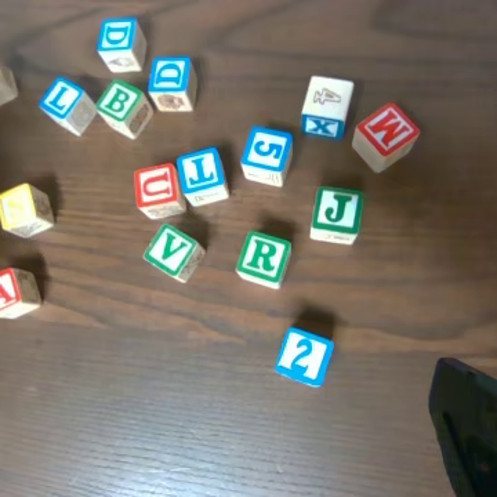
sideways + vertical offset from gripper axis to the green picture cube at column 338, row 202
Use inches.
right 3.7 in; down 1.0 in

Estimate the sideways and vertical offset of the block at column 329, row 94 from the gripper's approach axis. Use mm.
right 92 mm; up 38 mm

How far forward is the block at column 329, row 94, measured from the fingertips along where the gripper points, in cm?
~25.7 cm

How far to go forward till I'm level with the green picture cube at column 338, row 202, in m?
~0.209 m

